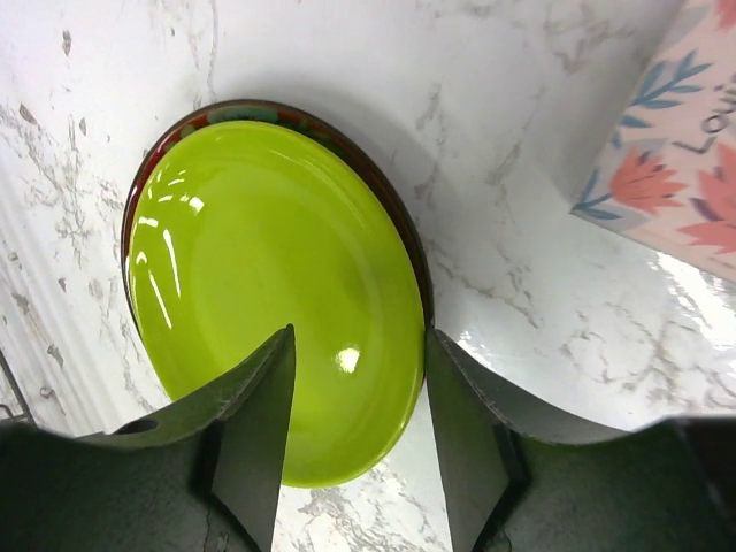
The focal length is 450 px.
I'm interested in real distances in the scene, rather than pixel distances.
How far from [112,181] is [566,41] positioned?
8.76 inches

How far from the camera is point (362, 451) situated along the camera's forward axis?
178 millimetres

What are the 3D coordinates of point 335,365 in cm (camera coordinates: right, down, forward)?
(-1.3, 3.7, 18.8)

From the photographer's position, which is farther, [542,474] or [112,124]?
[112,124]

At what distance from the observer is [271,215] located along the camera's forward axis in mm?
183

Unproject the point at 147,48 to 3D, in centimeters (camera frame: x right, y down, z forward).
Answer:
(-10.1, -10.6, 20.7)

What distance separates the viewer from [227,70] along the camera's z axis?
19.2 cm

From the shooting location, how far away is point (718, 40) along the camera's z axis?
104 mm

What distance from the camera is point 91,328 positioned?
0.278m

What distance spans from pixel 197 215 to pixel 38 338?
0.200 meters

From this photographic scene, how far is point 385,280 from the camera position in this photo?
0.520 feet

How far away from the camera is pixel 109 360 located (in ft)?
0.913

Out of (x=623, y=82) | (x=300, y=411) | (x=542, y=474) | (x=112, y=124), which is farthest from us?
(x=112, y=124)

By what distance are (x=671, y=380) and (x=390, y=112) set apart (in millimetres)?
134

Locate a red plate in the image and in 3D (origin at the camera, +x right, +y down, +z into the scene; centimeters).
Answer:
[372,170], at (0.2, -3.6, 15.4)

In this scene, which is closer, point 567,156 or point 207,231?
point 567,156

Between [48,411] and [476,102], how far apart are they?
35.8 cm

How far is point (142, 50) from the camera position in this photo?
20.8 cm
